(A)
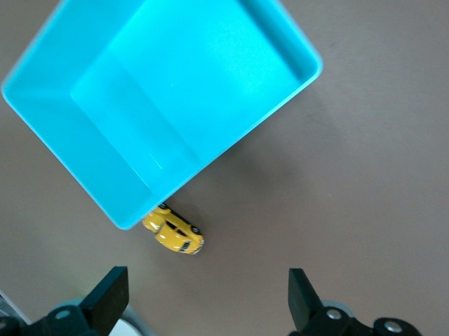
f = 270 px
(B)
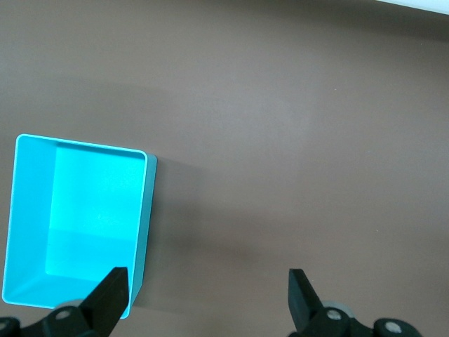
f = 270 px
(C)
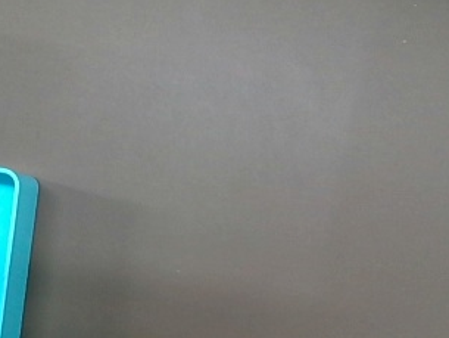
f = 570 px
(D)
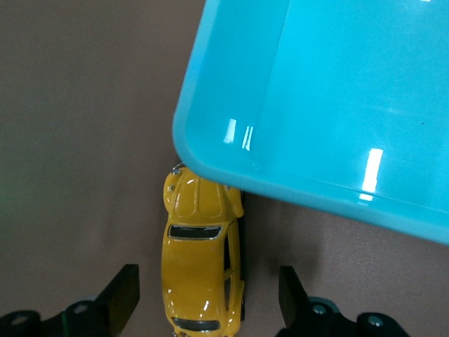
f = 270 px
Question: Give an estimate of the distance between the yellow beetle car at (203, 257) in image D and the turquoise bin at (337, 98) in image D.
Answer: 12.0 centimetres.

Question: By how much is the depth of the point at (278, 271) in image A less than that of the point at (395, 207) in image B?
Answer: 14.3 centimetres.

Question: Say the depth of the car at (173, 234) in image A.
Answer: 43.6 centimetres.

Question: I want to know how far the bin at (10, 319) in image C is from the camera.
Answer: 53.8 centimetres.

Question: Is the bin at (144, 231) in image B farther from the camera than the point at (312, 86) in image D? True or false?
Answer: True.

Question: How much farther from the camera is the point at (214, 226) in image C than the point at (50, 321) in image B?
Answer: 50.7 centimetres.

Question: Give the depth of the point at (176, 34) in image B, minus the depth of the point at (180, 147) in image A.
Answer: 15.3 centimetres.

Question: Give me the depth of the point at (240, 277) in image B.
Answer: 61.3 centimetres.

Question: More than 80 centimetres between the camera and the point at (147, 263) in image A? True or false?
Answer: False.

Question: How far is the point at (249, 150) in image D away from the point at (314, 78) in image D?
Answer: 5.9 centimetres.

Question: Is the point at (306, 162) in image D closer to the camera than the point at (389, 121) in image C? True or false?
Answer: True.

